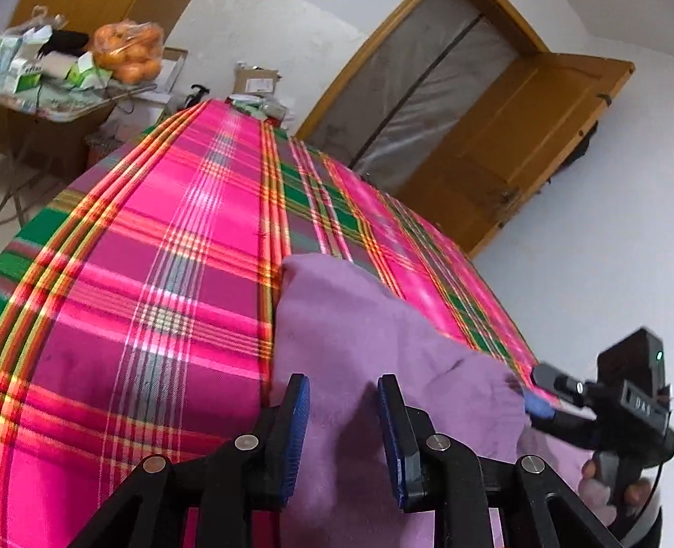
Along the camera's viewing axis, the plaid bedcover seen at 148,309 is 14.1 cm out.
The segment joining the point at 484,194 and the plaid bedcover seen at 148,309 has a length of 144.2 cm.
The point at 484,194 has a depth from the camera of 129.2 cm.
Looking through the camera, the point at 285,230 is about 28.9 cm away.
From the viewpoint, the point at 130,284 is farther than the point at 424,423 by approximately 5.9 cm.
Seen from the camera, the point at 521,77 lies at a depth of 139.1 cm.
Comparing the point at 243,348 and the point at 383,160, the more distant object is the point at 383,160.
